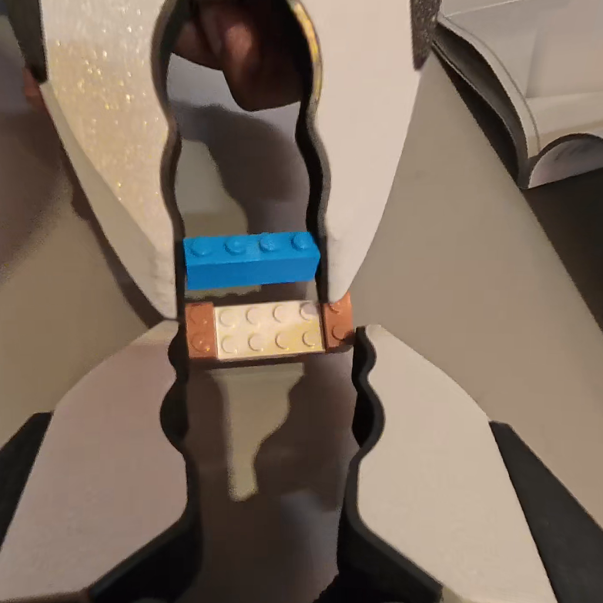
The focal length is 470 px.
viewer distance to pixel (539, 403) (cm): 18
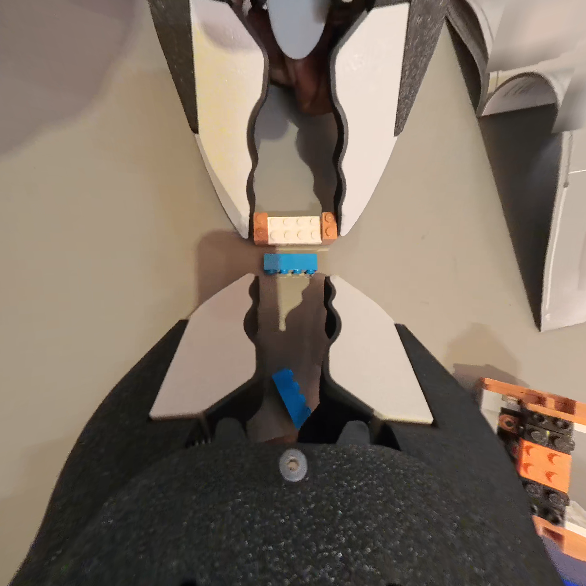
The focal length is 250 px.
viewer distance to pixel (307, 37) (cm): 11
